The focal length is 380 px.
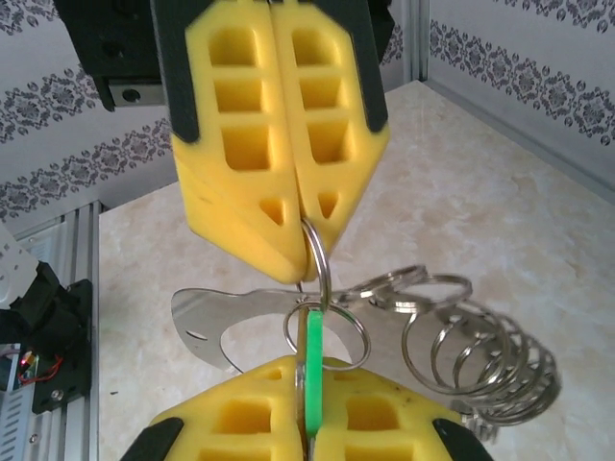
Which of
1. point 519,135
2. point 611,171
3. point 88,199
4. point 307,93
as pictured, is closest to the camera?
point 307,93

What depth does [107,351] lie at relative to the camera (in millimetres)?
512

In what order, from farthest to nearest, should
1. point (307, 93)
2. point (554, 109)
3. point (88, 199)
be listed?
point (88, 199)
point (554, 109)
point (307, 93)

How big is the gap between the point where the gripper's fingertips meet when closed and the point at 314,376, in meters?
0.032

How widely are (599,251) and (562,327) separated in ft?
0.404

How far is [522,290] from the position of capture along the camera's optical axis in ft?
1.454

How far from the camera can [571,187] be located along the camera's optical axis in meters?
0.527

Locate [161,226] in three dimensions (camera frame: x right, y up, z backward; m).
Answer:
(-0.256, 0.015, -0.662)

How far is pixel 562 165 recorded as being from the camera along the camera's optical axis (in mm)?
566

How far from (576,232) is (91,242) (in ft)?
2.482

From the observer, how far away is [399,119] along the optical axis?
0.722 meters

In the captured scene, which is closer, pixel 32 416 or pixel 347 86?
pixel 347 86

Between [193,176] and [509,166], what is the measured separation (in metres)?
0.609

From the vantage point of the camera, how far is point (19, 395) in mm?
495

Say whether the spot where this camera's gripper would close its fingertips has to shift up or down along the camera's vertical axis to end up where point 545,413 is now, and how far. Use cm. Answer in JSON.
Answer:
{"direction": "down", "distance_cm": 13.5}

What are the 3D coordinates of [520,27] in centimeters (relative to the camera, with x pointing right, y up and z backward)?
(32.1, 31.3, -56.5)

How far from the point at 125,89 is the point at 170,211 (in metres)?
0.582

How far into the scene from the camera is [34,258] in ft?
1.424

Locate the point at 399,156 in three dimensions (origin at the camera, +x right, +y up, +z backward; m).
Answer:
(0.158, 0.135, -0.651)

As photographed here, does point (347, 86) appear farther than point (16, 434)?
No

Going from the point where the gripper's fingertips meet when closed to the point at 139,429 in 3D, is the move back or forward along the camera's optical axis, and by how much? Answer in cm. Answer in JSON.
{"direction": "forward", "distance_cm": 33.6}

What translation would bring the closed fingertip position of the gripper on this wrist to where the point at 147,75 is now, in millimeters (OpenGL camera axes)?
(-55, 89, -33)

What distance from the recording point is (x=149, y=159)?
747mm

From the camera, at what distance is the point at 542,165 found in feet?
1.856

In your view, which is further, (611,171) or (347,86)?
(611,171)

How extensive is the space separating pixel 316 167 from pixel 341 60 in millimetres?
29

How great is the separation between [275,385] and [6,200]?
32.57 inches
